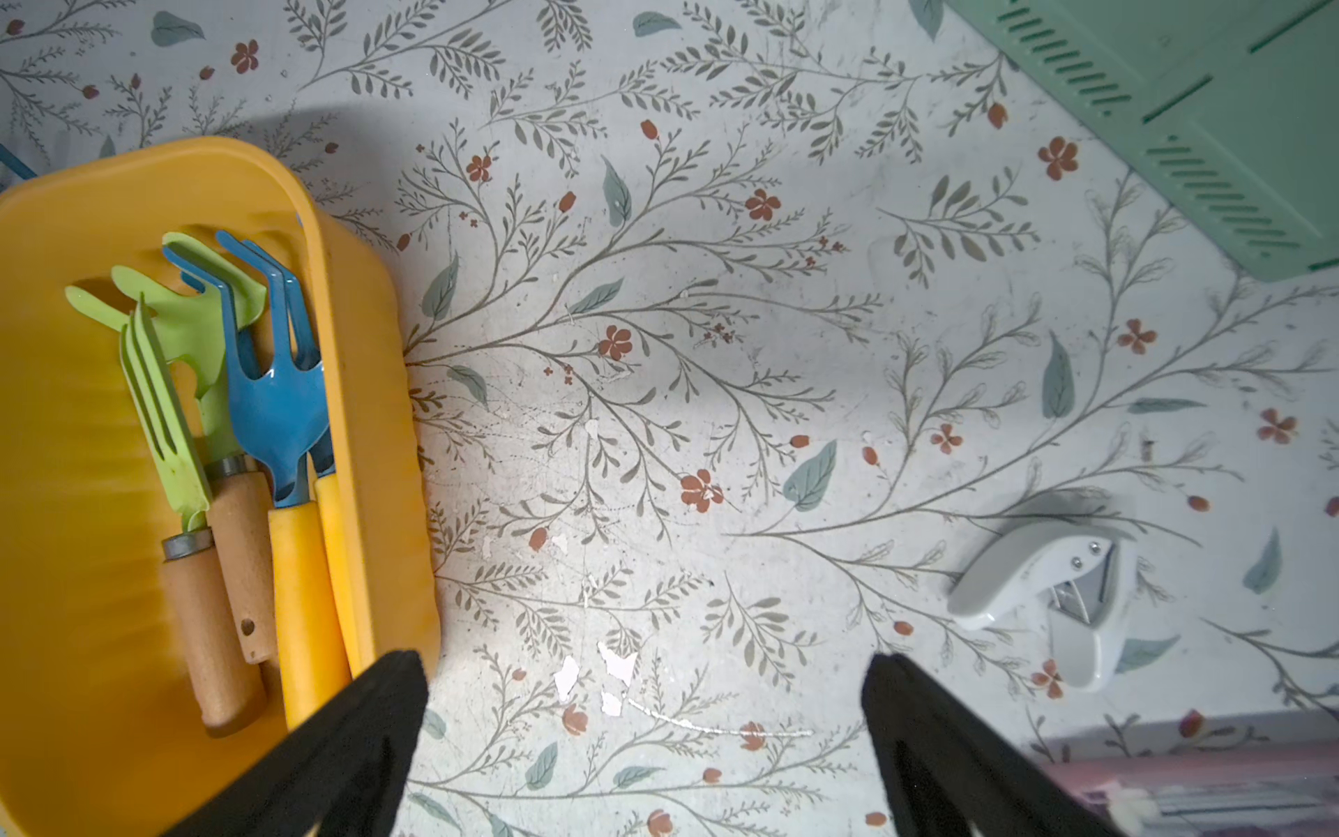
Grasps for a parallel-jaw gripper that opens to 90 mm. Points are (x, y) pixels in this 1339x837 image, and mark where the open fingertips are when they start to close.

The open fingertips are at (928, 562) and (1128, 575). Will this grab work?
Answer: Yes

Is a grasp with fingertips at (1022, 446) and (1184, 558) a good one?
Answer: No

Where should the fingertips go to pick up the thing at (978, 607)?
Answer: [[957, 513], [1140, 607]]

